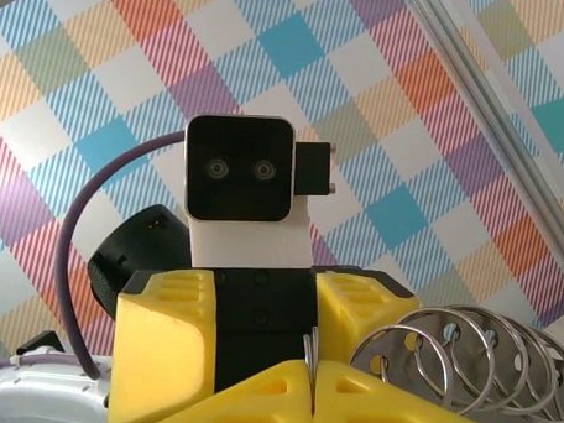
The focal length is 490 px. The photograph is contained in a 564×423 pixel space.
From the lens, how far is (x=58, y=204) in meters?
0.796

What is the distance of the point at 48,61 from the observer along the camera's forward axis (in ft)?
2.600

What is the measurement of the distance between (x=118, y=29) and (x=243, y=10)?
20.8 cm

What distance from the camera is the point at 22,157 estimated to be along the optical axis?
791mm

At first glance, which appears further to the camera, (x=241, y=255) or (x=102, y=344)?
(x=102, y=344)

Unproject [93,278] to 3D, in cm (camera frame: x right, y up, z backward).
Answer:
(-10.2, -3.6, -26.8)

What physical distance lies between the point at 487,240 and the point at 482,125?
209mm

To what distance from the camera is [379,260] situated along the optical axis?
2.772 feet

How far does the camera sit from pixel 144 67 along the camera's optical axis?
31.73 inches

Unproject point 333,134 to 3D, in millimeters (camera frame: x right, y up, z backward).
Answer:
(89, 134, -836)

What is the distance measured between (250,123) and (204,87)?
25.93 inches

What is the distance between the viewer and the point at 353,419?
70mm

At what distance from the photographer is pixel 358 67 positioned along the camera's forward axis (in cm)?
84.0

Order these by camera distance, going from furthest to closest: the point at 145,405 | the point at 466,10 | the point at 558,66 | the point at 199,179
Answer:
the point at 466,10 → the point at 558,66 → the point at 199,179 → the point at 145,405

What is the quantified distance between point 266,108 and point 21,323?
527 mm

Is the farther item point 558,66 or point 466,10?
point 466,10

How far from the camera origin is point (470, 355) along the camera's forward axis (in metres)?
0.129
